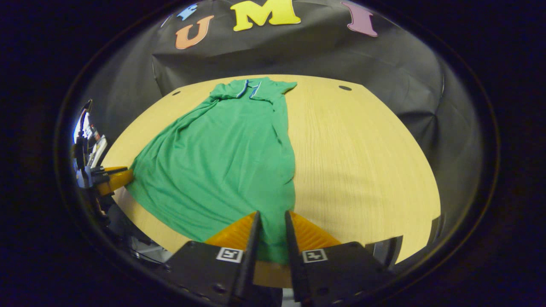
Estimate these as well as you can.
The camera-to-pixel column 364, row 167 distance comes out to 7.4 inches.
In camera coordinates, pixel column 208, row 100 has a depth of 12.8 inches.
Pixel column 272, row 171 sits 7.5 inches from the camera.
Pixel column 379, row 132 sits 9.6 inches from the camera.
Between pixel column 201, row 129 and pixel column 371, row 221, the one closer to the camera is pixel column 371, row 221.
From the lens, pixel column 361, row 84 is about 19.5 inches away.
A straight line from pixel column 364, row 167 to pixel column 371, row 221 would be 3.9 inches long.
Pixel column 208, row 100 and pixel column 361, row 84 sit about 27.6 inches from each other.
